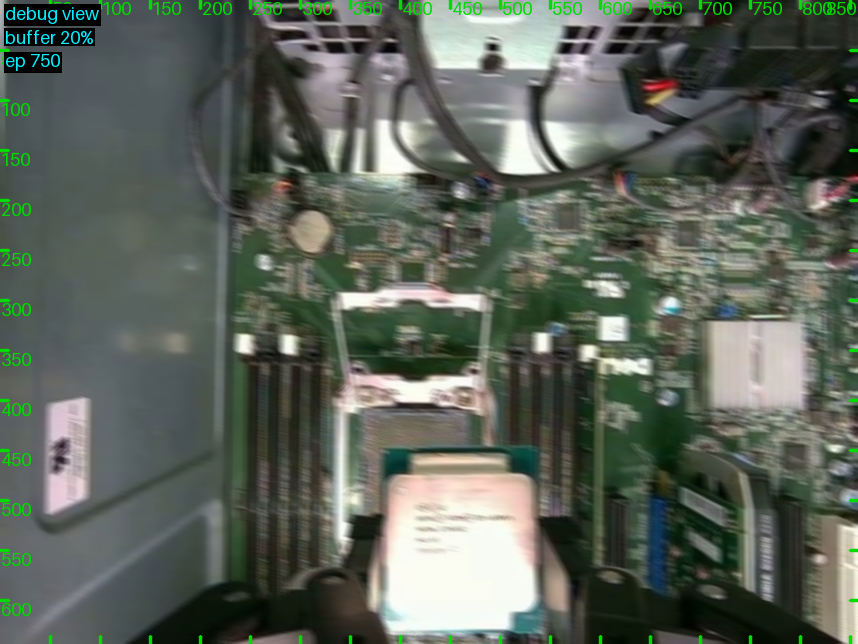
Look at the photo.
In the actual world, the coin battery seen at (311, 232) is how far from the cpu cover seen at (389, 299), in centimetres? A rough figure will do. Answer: 5
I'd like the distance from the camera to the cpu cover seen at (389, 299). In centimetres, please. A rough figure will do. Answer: 26
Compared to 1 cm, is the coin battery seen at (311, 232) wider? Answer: yes
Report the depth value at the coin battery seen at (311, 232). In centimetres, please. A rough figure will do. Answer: 25
